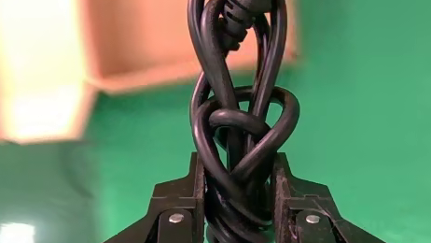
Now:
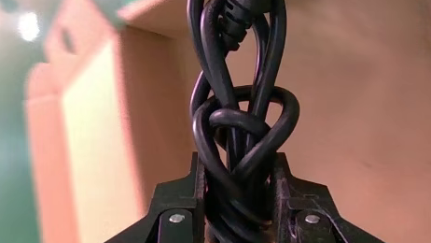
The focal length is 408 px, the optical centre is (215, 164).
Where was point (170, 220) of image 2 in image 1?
on the gripper
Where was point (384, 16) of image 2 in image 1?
out of view
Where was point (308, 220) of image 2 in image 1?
on the gripper
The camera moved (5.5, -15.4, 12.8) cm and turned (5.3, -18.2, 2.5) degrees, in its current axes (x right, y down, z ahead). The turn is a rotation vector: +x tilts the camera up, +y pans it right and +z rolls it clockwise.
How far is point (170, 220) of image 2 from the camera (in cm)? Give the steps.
In image 1: it moves with the camera, so can't triangulate
Depth ~ 12.1 cm
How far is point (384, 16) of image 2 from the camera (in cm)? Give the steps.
In image 1: out of view, so can't triangulate
Depth ~ 20.9 cm
